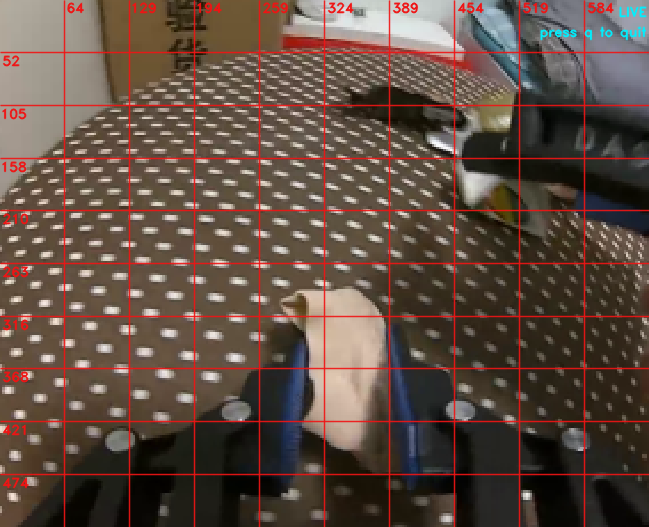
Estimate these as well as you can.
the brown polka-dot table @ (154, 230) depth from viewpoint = 16.5 cm.
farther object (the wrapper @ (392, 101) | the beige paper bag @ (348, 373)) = The wrapper.
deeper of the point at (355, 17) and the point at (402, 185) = The point at (355, 17).
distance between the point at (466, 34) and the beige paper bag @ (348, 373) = 172.6 cm.
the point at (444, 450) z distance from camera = 7.1 cm.
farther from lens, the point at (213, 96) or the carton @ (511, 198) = The point at (213, 96).
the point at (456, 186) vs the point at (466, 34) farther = The point at (466, 34).
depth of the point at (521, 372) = 14.5 cm.
